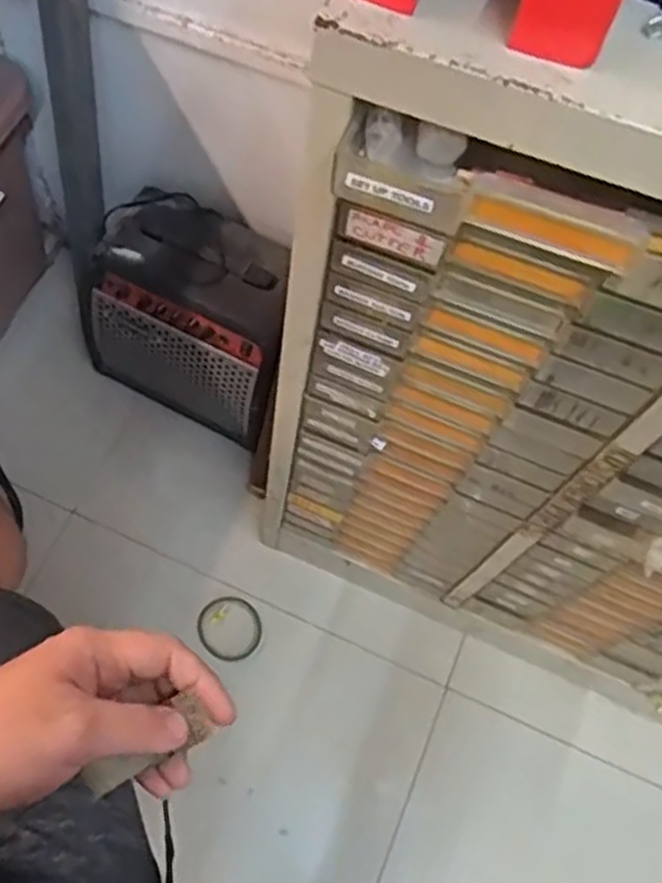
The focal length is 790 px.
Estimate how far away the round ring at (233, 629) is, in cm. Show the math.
Endpoints: (229, 595), (229, 662)
True span ≈ 9.5 cm
Span in the image = 662 - 595 = 67 px
Distance from the camera = focal length × true span / span in the image = 790 × 9.5 / 67 = 112.0 cm
